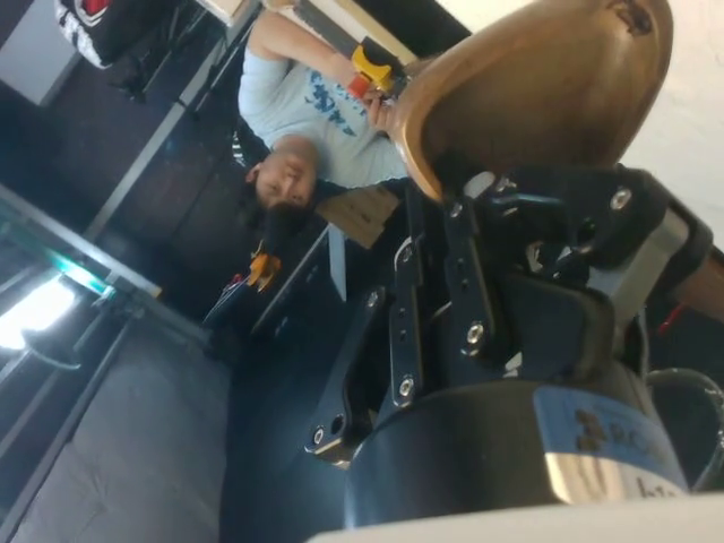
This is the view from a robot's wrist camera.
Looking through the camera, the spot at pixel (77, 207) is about 450cm away.
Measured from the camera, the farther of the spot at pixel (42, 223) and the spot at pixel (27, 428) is the spot at pixel (42, 223).
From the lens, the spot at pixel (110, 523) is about 261cm away.
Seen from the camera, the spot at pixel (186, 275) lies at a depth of 485cm.
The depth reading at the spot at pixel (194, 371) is 445cm.
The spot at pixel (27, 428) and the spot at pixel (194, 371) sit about 164cm from each other.
